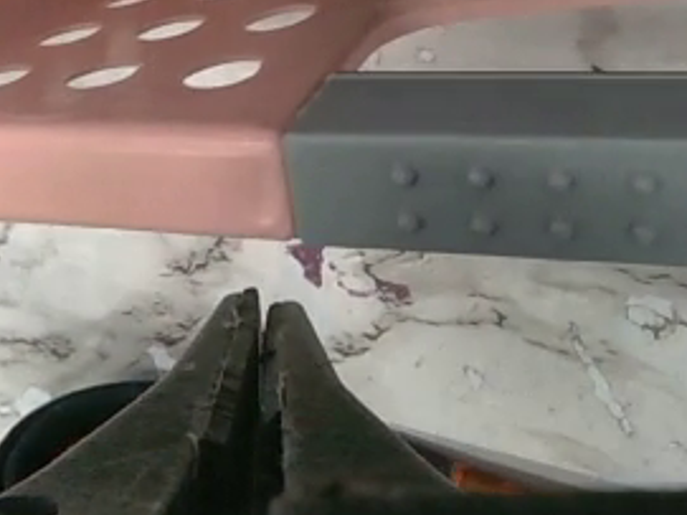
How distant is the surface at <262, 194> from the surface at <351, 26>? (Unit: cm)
approximately 2.7 cm

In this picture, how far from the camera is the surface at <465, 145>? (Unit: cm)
approximately 7.9 cm

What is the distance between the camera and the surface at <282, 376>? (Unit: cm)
approximately 11.0 cm

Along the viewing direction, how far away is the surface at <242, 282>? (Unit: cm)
approximately 19.7 cm

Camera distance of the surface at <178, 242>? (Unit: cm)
approximately 19.8 cm

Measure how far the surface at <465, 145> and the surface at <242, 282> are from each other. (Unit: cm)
approximately 12.3 cm

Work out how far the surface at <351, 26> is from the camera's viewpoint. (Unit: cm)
approximately 10.5 cm

